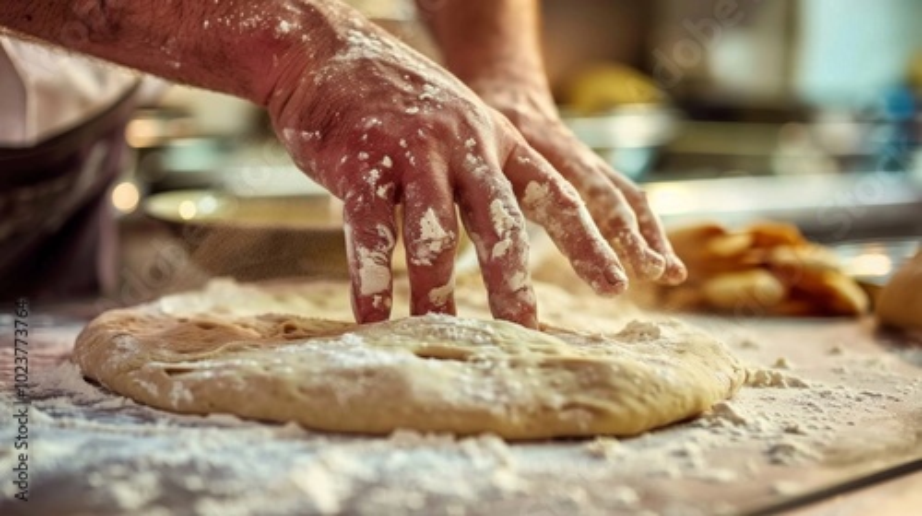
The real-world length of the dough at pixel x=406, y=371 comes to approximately 13.4 inches.
